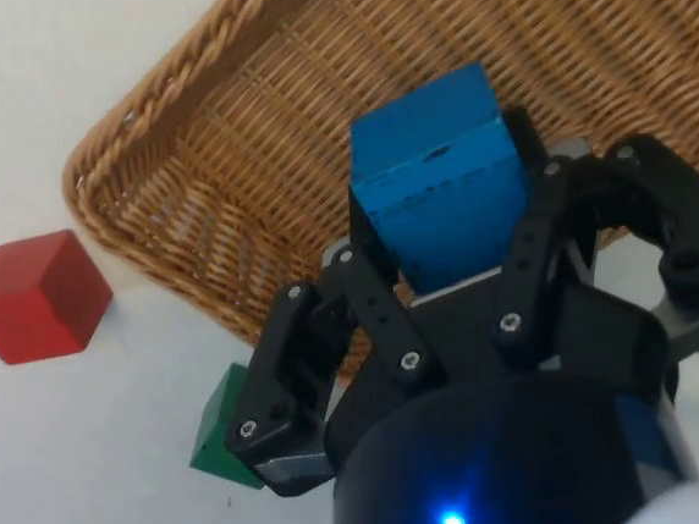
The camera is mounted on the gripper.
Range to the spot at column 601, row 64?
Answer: around 331 mm
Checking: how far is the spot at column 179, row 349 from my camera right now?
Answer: around 471 mm
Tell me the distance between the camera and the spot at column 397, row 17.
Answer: around 323 mm
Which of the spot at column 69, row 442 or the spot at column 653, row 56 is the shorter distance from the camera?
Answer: the spot at column 653, row 56
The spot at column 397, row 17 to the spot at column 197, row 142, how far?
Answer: around 112 mm
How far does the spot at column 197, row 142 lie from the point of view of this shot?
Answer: around 362 mm
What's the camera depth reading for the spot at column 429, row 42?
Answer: around 328 mm
